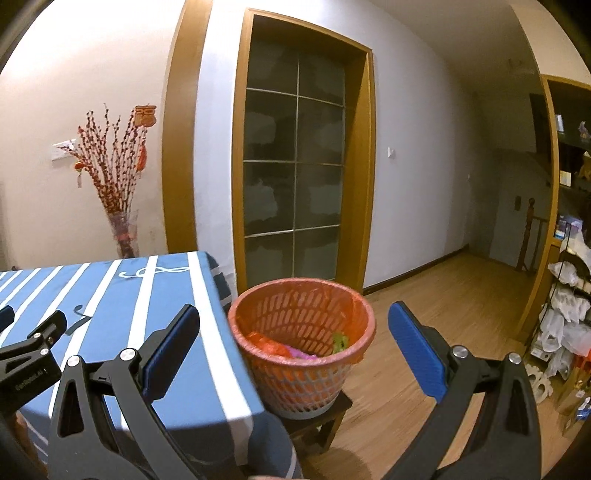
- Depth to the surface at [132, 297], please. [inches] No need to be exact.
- 16 inches
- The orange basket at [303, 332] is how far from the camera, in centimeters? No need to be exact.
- 58 centimeters
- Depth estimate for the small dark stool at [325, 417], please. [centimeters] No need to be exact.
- 43 centimeters
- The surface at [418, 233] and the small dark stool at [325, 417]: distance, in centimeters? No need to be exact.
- 215 centimeters
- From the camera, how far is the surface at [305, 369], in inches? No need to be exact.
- 12 inches
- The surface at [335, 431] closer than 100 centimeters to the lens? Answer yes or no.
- Yes
